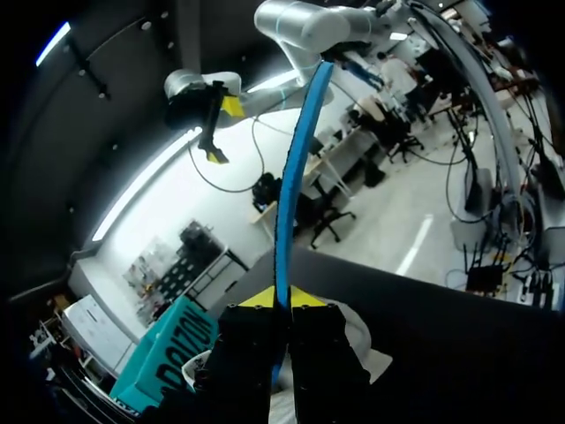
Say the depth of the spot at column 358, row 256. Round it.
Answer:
around 1.5 m
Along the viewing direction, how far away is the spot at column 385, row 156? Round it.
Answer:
around 3.0 m
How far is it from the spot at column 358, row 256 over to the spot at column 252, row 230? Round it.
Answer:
around 1.9 m
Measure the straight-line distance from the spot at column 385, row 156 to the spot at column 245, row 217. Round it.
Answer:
around 2.8 m
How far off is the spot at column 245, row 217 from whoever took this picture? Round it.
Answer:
around 3.0 m
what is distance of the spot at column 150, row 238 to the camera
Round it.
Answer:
around 2.6 m
